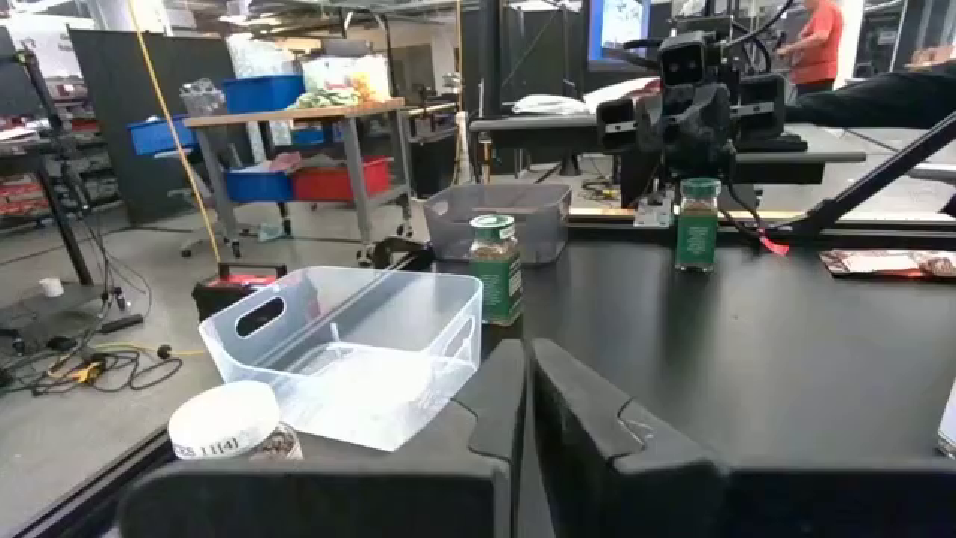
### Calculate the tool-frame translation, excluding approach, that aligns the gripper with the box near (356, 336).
13.7 centimeters to the left, then 16.9 centimeters down

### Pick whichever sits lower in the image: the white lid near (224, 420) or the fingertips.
the white lid near (224, 420)

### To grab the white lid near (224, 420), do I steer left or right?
left

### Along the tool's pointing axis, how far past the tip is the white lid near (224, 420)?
roughly 8.1 centimeters

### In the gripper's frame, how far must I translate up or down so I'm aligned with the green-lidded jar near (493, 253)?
8.8 centimeters down

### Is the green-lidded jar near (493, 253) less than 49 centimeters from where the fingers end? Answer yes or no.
yes

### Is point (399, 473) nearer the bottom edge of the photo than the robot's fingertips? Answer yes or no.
yes

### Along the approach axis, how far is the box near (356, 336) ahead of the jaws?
roughly 33.6 centimeters

